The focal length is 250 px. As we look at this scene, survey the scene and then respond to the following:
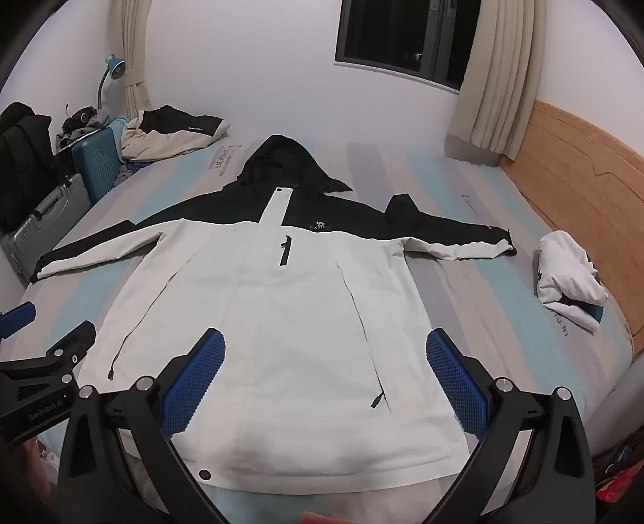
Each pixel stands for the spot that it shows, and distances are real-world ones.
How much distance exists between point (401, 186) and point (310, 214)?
1.378ft

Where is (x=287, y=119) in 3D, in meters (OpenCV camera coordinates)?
(-0.196, -0.663, 1.023)

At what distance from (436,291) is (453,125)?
102.7 centimetres

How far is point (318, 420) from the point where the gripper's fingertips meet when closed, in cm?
20.3

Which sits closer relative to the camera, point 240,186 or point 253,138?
point 240,186

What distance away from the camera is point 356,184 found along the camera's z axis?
0.83 m

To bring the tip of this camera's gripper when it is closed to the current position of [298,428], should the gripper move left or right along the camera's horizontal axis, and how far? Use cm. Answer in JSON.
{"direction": "left", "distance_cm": 3.7}

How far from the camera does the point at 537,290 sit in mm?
496

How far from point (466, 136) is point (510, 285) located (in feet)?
2.96

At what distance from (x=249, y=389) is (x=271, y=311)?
13.2 centimetres

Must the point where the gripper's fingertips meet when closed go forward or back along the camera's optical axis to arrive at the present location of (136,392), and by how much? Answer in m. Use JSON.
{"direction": "back", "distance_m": 0.076}

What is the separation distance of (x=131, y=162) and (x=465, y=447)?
4.615 feet

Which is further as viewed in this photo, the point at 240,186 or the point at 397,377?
the point at 240,186

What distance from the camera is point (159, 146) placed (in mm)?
818

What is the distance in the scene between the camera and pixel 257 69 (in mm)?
837

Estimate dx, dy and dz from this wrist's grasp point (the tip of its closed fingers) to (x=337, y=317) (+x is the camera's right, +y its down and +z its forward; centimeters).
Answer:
(1.3, 5.3, 25.1)

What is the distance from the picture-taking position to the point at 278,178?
74.1 cm

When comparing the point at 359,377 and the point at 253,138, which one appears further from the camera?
the point at 253,138

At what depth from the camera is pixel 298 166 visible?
0.78 m

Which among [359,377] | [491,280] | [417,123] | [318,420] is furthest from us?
[417,123]

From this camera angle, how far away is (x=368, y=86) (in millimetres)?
940

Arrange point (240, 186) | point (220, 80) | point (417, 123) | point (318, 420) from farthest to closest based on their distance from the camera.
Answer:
point (417, 123)
point (220, 80)
point (240, 186)
point (318, 420)

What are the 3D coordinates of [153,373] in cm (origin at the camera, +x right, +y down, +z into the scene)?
(-24.2, 15.7, 25.2)

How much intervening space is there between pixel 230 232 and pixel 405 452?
52.7cm

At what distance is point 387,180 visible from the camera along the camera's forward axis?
883 mm

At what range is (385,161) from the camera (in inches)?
39.25

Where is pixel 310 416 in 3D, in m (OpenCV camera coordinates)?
(-0.023, 0.191, 0.259)
